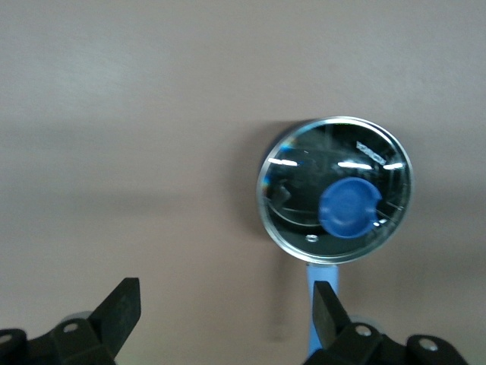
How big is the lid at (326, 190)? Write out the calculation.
Actual size ≈ 17.1 cm
Edge pixels: (257, 190), (411, 190)
Size in pixels = 411 − 257 = 154 px
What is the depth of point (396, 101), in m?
0.380
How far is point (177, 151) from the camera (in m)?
0.397
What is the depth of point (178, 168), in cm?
40.3
